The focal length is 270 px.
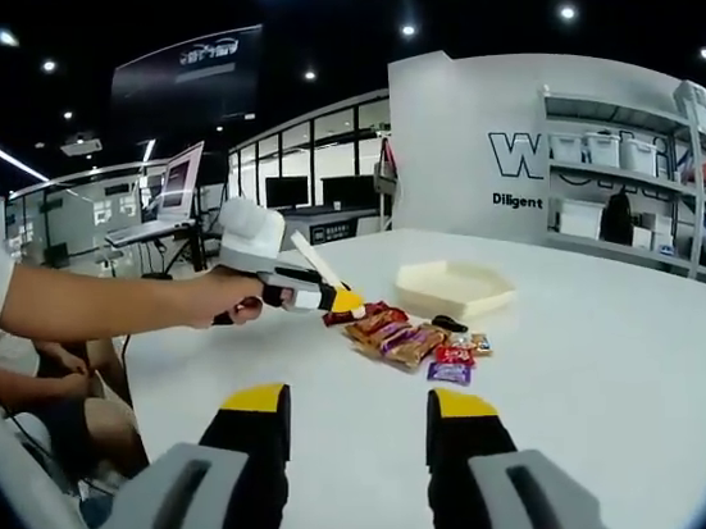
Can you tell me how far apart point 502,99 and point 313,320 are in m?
2.79

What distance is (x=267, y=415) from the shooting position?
0.256 feet

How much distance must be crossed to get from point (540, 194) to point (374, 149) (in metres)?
2.28

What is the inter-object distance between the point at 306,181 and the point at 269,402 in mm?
3006

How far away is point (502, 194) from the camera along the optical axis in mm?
2251

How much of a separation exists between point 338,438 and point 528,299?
0.40 meters

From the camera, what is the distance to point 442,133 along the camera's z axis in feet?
7.98

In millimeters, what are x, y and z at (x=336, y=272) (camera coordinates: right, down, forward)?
(-37, 17, 603)

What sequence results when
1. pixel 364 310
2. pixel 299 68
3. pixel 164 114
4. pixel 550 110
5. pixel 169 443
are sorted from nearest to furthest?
1. pixel 169 443
2. pixel 364 310
3. pixel 164 114
4. pixel 550 110
5. pixel 299 68

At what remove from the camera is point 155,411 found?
6.73 inches

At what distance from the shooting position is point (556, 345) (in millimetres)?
259

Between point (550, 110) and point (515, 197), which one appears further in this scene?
point (515, 197)

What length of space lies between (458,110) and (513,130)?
595 millimetres

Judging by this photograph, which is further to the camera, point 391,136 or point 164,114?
point 391,136

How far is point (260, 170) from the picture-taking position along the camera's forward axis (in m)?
4.95

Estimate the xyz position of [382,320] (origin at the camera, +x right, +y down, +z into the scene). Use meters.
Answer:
(0.037, 0.071, 0.334)

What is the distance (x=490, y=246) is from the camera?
2.833 ft

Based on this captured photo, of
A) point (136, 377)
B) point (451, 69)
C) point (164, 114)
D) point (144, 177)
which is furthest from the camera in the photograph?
point (144, 177)

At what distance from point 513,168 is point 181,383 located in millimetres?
2755

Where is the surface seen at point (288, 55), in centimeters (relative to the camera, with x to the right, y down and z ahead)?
(-77.7, -254.1, 248.8)

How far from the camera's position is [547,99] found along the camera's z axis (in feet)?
4.40

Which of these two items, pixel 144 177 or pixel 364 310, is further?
pixel 144 177

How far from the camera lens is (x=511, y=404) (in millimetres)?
186
